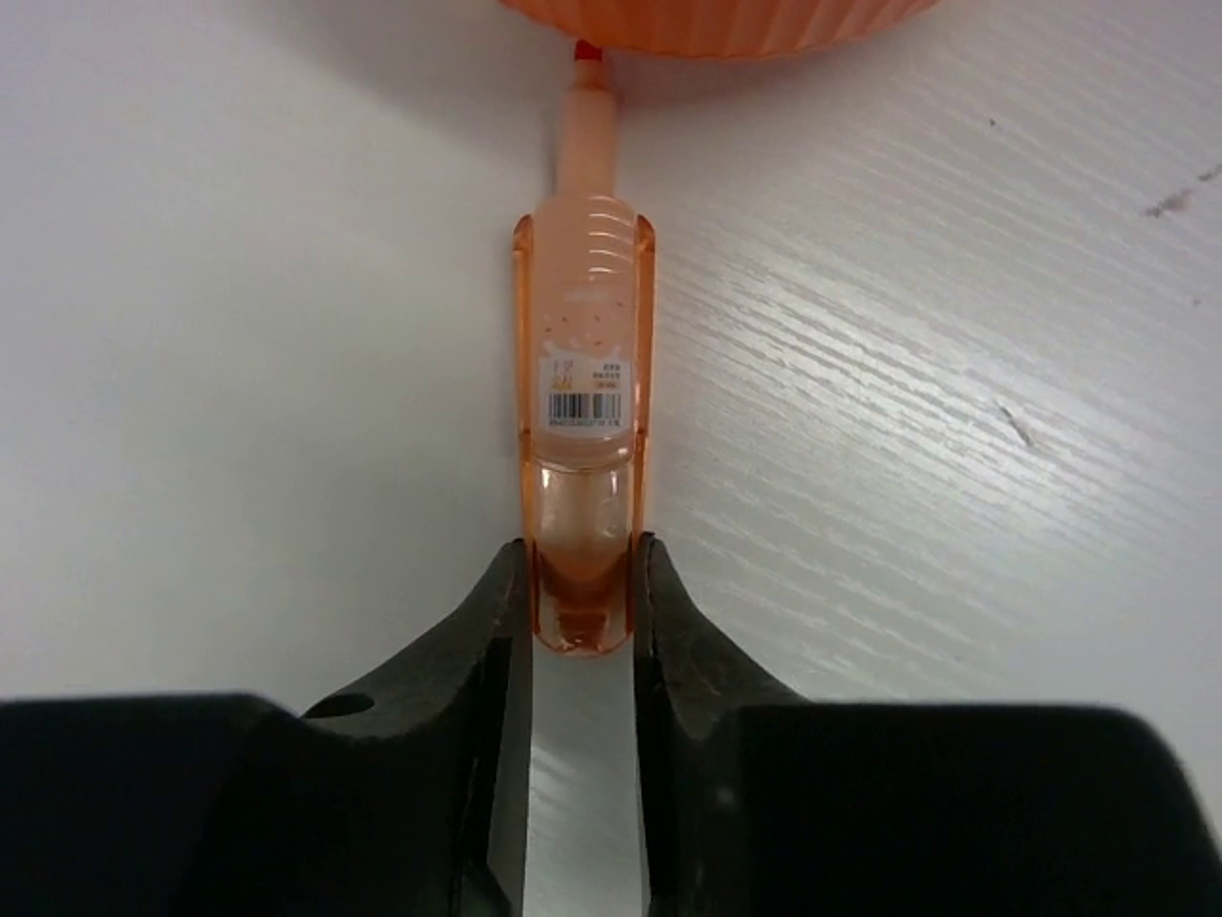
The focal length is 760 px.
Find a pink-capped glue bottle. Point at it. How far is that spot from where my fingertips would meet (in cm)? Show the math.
Where the fingertips would meet: pixel (588, 561), depth ≈ 14.9 cm
Pink-capped glue bottle: pixel (583, 249), depth ≈ 13.0 cm
Ahead = object depth − fingertip depth = 13.0 − 14.9 = -1.9 cm
Right of the fingertips ≈ 0.0 cm
Down from the fingertips ≈ -5.6 cm
Total distance = √(ahead² + right² + down²) = √((-1.9)² + 0.0² + (-5.6)²) = 5.9 cm
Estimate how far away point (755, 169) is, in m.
0.143
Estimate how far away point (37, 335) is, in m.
0.152
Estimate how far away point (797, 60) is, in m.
0.141
